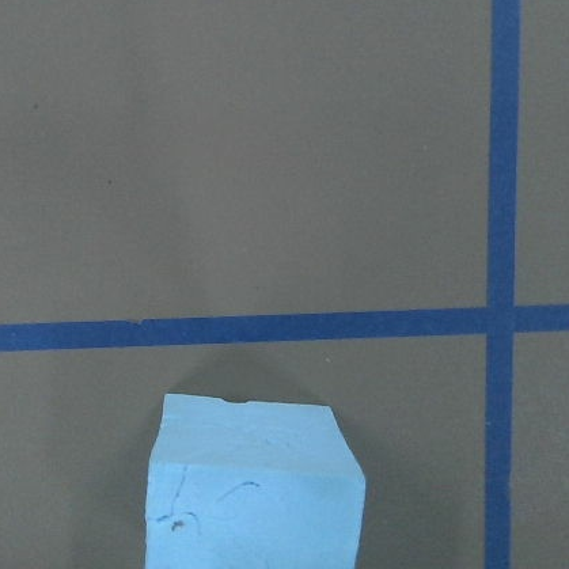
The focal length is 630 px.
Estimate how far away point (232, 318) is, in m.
0.229
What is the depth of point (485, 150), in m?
0.225
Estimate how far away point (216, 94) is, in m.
0.221
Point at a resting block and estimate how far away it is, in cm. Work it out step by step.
Position in the image: (257, 481)
Endpoints: (148, 481), (364, 481)
Size in the image = 364 - 148 = 216 px
Actual size ≈ 6.0 cm
Depth = focal length × actual size / size in the image = 630 × 6.0 / 216 = 17.5 cm
